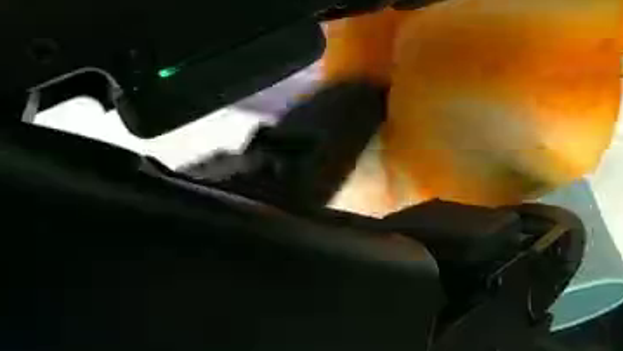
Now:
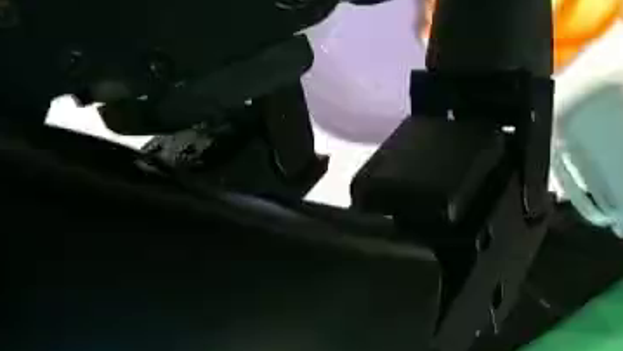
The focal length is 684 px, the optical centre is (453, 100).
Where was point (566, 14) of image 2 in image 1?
out of view
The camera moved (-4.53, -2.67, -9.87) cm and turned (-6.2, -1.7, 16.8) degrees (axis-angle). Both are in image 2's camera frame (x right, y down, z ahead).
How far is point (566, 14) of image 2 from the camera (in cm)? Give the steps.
In image 1: out of view, so can't triangulate
Estimated depth ≈ 32.1 cm
